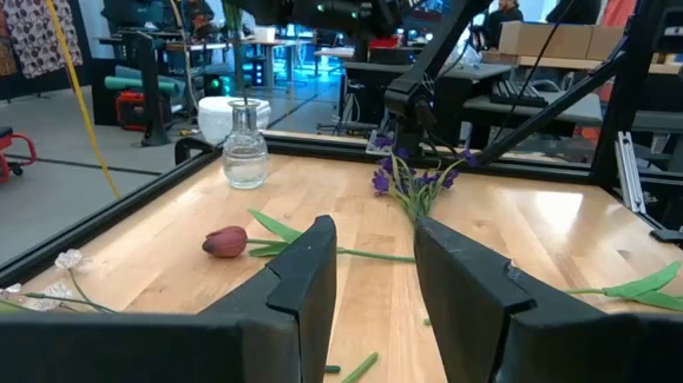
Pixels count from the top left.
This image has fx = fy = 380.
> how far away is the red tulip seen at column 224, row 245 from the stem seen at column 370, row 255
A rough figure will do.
~16 centimeters
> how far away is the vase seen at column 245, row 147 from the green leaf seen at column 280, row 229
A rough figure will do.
~17 centimeters
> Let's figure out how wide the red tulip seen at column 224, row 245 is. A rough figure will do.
~4 centimeters
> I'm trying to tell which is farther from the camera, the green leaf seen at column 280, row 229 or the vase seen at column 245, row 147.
the vase
